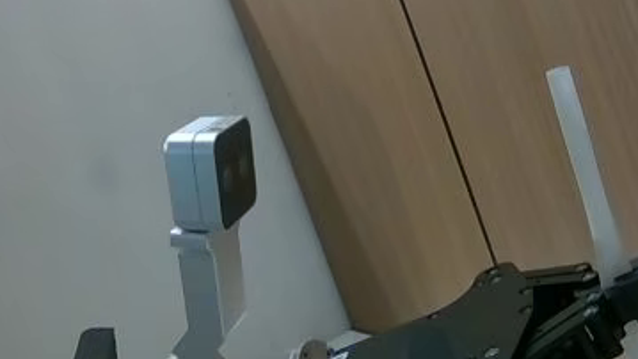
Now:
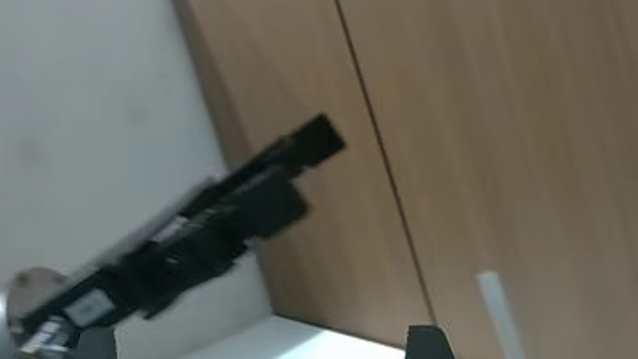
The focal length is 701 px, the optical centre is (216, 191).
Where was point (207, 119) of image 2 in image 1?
[275, 133]
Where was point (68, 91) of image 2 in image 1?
[137, 112]
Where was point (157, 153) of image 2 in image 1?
hidden
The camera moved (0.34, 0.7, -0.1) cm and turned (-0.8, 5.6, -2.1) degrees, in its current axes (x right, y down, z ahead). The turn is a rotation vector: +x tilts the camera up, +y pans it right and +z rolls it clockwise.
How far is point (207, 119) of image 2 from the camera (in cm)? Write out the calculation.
Same point in image 1: (275, 133)
Lens distortion: small
Corrected for the turn = (275, 133) rotated by (0.8, -5.6, 2.1) degrees = (209, 124)
Shift in y = 124 − 119 = 5 px, too small to triangulate
Depth by eye ≈ 97.4 cm
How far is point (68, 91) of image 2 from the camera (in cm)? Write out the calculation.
Same point in image 1: (137, 112)
Lens distortion: small
Corrected for the turn = (137, 112) rotated by (0.8, -5.6, 2.1) degrees = (70, 97)
Shift in y = 97 − 91 = 6 px, too small to triangulate
Depth by eye ≈ 89.1 cm
